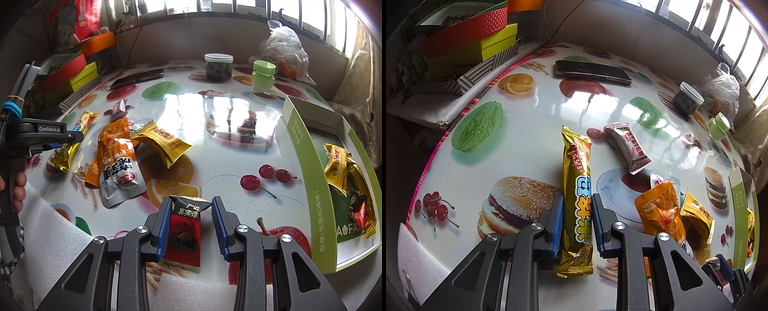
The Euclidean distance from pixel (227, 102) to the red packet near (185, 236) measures 22 cm.
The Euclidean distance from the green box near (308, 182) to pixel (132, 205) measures 19 cm.
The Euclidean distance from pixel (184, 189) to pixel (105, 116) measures 23 cm.
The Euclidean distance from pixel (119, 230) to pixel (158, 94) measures 26 cm.
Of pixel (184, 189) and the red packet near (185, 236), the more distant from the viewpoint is pixel (184, 189).
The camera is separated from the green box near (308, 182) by 12 cm.
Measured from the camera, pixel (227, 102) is 24 cm away.
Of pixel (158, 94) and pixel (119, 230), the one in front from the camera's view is pixel (119, 230).
